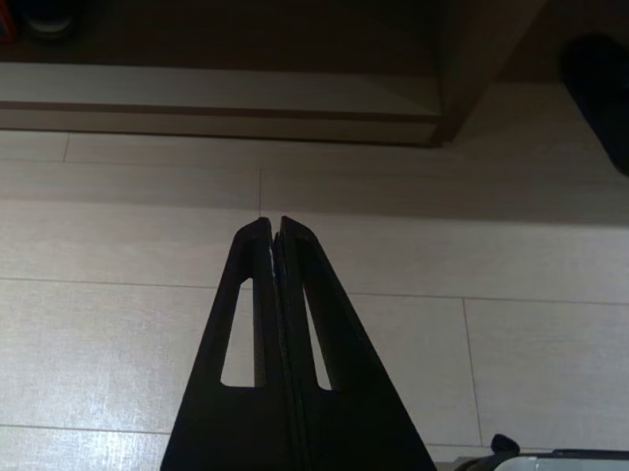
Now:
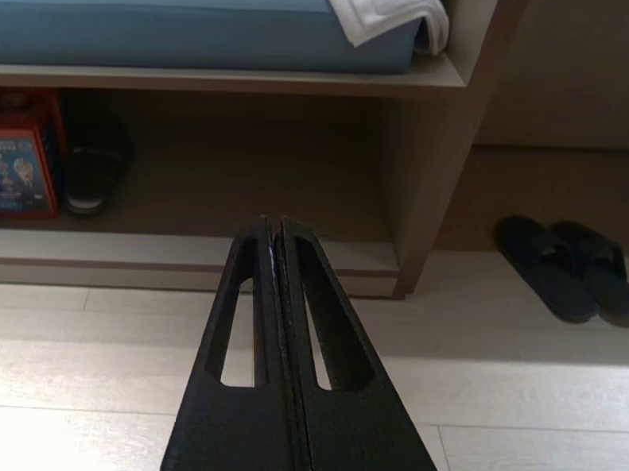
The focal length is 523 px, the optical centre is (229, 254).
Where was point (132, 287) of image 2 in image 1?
[119, 132]
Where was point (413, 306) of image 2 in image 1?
[450, 156]
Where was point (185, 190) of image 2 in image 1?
[178, 1]
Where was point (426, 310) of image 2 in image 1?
[465, 160]
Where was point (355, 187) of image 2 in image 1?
out of view
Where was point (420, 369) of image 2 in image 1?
[450, 233]
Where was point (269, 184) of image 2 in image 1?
out of view
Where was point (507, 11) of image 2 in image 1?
out of view
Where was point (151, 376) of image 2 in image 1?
[145, 241]
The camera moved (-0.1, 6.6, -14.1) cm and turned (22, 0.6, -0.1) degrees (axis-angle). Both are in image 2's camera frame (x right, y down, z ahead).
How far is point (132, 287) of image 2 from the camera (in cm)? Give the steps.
In image 1: (119, 132)
Lens distortion: small
Without the rotation = (119, 132) rotated by (-22, -0.6, 0.1) degrees = (115, 335)
Shift in y = 335 - 287 = 48 px
Pixels from centre = 335 - 254 = 81 px
Depth = (focal length * move down - pixels from centre * move ahead) / shift = (523 * 6.6 - 81 * (-14.1)) / 48 = (3451.8 - (-1142.1)) / 48 = 4593.9 / 48 = 95.7 cm
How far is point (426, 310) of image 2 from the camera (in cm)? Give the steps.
In image 1: (465, 160)
Lens distortion: small
Without the rotation = (465, 160) rotated by (-22, -0.6, 0.1) degrees = (460, 364)
Shift in y = 364 - 310 = 54 px
Pixels from centre = 364 - 254 = 110 px
Depth = (focal length * move down - pixels from centre * move ahead) / shift = (523 * 6.6 - 110 * (-14.1)) / 54 = (3451.8 - (-1551)) / 54 = 5002.8 / 54 = 92.6 cm
